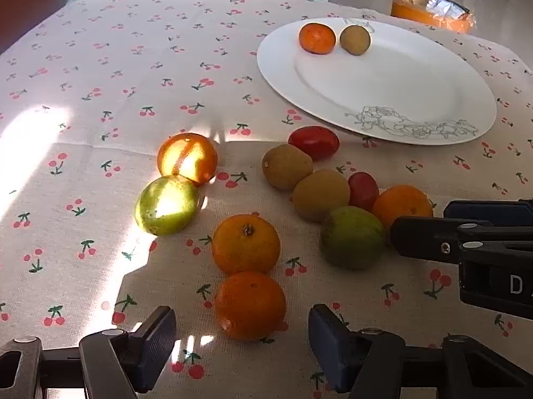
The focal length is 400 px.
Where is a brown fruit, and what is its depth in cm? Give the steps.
Location: (325, 189)
Endpoints: (296, 211), (344, 178)
Apparent size = √((344 − 296)² + (211 − 178)²) = 58 px
Real size ≈ 3.1 cm
Distance from the camera = focal length × real size ÷ apparent size = 400 × 3.1 ÷ 58 = 21.4 cm
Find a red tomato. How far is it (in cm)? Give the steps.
Location: (316, 141)
Endpoints: (298, 129), (333, 153)
Apparent size = √((333 − 298)² + (153 − 129)²) = 42 px
Real size ≈ 2.6 cm
Distance from the camera = focal length × real size ÷ apparent size = 400 × 2.6 ÷ 42 = 24.8 cm
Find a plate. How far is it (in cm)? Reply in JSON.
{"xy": [408, 90], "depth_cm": 30.2}
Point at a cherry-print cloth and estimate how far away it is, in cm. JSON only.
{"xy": [1, 223], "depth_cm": 20.3}
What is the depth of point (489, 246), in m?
0.109
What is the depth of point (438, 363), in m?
0.085
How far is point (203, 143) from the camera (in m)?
0.218
